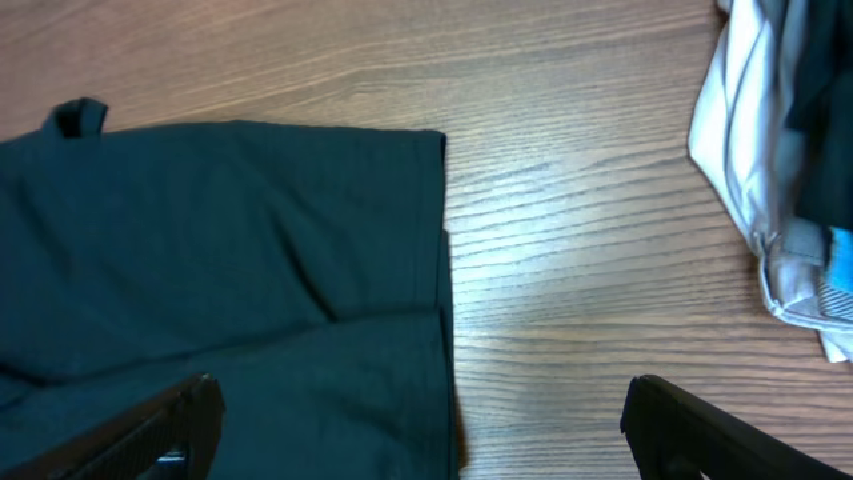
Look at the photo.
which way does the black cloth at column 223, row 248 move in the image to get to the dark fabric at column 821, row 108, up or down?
up
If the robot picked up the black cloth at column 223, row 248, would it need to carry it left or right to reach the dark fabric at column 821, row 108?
right
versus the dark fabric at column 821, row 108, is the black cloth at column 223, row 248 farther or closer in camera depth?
farther
